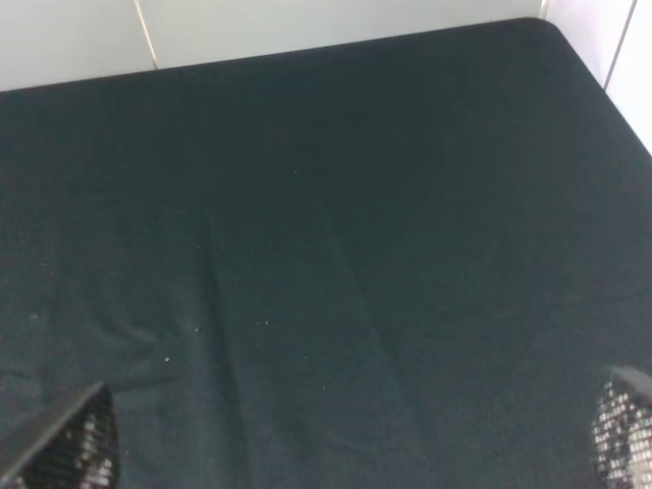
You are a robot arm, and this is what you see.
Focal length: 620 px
[INFO] estimated depth of pixel x=593, y=233: 0.47 m.
[INFO] point-to-point distance pixel x=630, y=202–pixel x=280, y=216: 0.28 m.
[INFO] d(pixel x=363, y=53, pixel x=593, y=233): 0.31 m.
[INFO] pixel x=632, y=186–pixel x=109, y=57 distance: 0.51 m.
[INFO] range to pixel x=630, y=202: 0.49 m.
